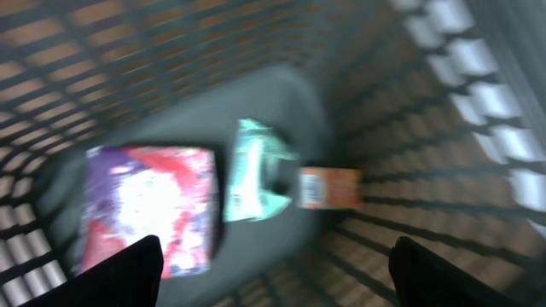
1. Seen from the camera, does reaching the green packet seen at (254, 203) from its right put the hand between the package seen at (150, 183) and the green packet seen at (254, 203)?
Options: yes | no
no
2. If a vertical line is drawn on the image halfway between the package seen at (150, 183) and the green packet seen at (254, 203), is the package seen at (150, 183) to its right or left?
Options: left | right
left
